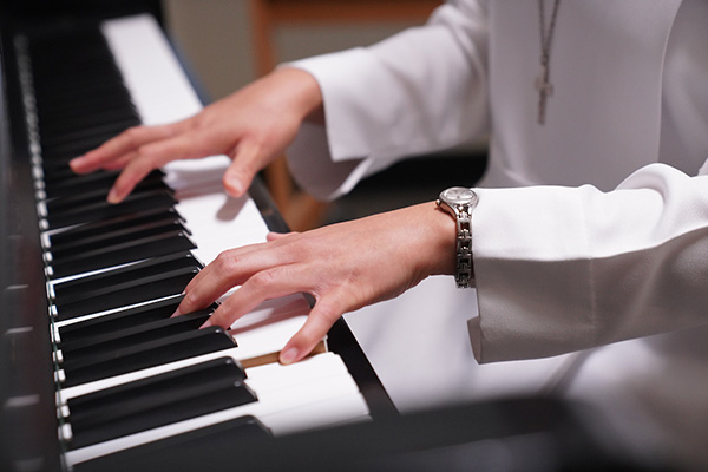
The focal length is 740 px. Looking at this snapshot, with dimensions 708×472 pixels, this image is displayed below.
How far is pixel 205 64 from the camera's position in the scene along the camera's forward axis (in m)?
2.73

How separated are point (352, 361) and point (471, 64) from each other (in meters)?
0.67

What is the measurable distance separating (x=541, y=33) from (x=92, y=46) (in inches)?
33.8

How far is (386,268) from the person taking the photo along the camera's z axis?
0.61 metres

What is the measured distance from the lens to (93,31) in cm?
143

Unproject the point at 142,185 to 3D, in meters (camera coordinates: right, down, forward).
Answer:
(-0.26, -0.06, 0.90)

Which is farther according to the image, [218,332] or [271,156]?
[271,156]

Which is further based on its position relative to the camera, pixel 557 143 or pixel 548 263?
pixel 557 143

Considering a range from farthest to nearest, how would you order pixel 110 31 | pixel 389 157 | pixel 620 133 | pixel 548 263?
pixel 110 31
pixel 389 157
pixel 620 133
pixel 548 263

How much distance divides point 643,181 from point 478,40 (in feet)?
1.72

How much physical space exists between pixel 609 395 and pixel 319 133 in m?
0.56

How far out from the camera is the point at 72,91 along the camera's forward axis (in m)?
1.17

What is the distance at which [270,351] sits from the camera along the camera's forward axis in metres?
0.57

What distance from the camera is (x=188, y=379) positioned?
0.54 m

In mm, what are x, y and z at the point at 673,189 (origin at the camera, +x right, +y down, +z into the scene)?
(261, -38, 601)

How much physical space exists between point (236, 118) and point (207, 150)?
0.05 meters

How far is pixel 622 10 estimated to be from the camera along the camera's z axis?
76 centimetres

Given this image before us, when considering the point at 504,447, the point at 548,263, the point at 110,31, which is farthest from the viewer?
the point at 110,31

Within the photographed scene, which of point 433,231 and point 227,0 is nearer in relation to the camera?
point 433,231

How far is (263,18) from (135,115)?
4.17 ft

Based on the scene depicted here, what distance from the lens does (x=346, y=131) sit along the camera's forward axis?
1055 mm

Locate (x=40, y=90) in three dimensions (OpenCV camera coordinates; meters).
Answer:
(-0.51, -0.24, 1.19)

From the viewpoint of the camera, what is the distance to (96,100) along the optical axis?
45.0 inches
